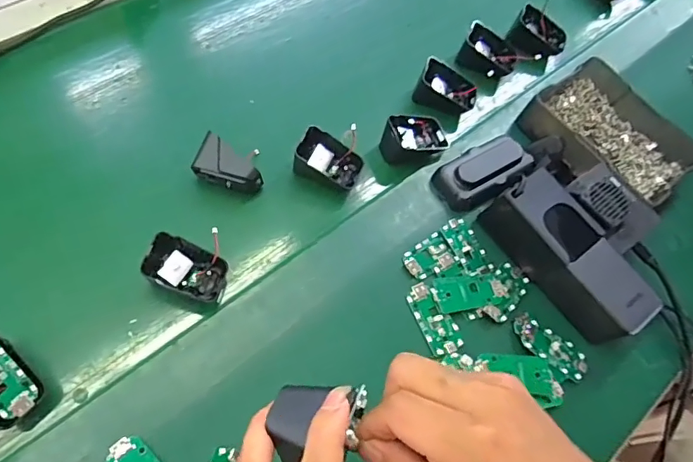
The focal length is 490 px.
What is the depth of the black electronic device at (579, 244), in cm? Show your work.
Edge pixels: (506, 190), (639, 331)
True size ≈ 17.8 cm
Size in pixels = √((639 - 506)² + (331 - 190)²) = 194 px
Depth = focal length × true size / size in pixels = 490 × 17.8 / 194 = 45.0 cm
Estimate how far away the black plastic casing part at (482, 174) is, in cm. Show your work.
Edge pixels: (440, 198), (524, 148)
True size ≈ 9.9 cm
Size in pixels = √((524 - 440)² + (198 - 148)²) = 98 px
Depth = focal length × true size / size in pixels = 490 × 9.9 / 98 = 49.5 cm
